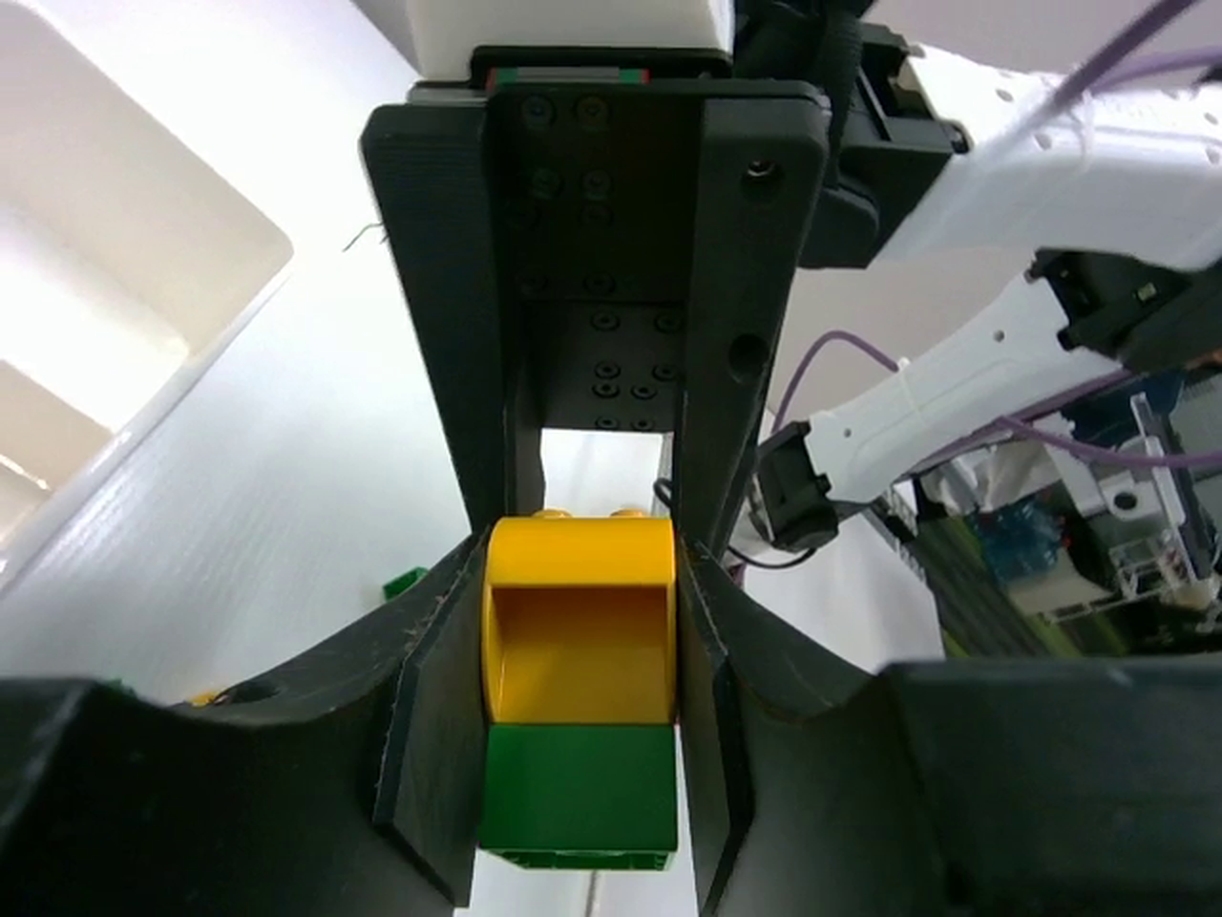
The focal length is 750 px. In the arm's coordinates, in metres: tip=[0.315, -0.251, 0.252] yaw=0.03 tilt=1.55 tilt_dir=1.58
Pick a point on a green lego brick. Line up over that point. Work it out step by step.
Green lego brick: pixel (579, 797)
Going straight down, the gripper lands at: (144, 794)
Error right in the picture: about -0.001 m
Error up in the picture: about -0.047 m
Picture right, in the arm's axes = (cos(yaw), sin(yaw)) = (cos(0.03), sin(0.03)) = (1.000, 0.030)
Picture up, in the arm's axes = (-sin(yaw), cos(yaw)) = (-0.030, 1.000)
Move = error right * picture right + error up * picture up = -0.001 * (1.000, 0.030) + (-0.047) * (-0.030, 1.000) = (0.000, -0.047) m
New position = tip + move = (0.315, -0.251) + (0.000, -0.047) = (0.315, -0.298) m
Length of the move = sqrt(0.000^2 + (-0.047)^2) = 0.047 m
Lined up to begin with (within 0.02 m)? 0.047 >= 0.02, so no
